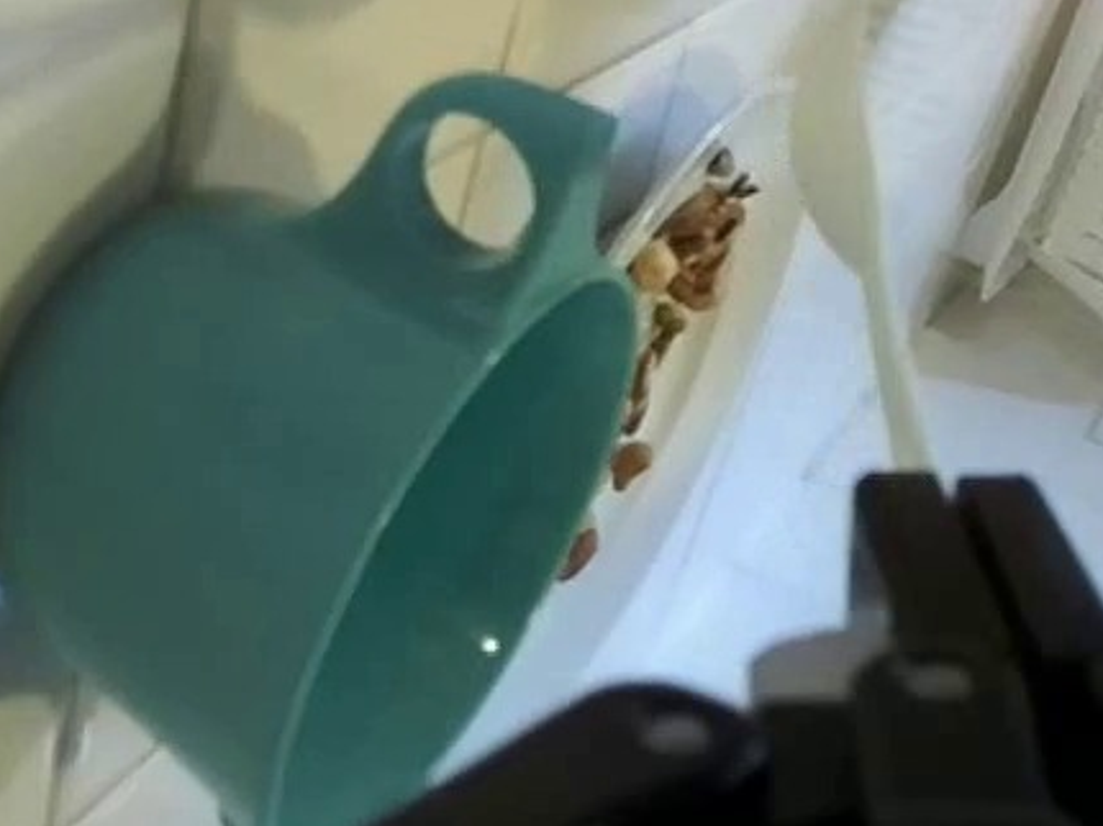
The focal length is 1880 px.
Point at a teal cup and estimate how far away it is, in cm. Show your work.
Position in the image: (309, 401)
Endpoints: (90, 676), (599, 192)
Size in pixels = √((599 - 90)² + (676 - 192)²) = 702 px
Actual size ≈ 9.2 cm
Distance = focal length · actual size / size in pixels = 1880 · 9.2 / 702 = 24.6 cm
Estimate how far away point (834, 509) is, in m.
1.029
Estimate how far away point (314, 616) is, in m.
0.224
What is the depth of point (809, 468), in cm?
103.5
